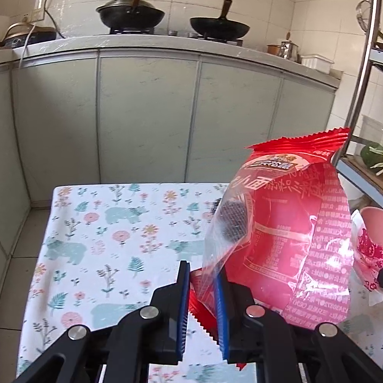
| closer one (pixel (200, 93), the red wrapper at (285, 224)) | red wrapper at (285, 224) |
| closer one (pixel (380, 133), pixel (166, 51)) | pixel (380, 133) |
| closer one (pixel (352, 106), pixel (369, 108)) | pixel (352, 106) |
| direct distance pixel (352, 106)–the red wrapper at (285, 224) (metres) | 0.704 |
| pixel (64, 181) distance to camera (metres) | 0.965 |
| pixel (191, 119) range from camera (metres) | 0.976 |
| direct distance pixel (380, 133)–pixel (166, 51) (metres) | 0.790 |
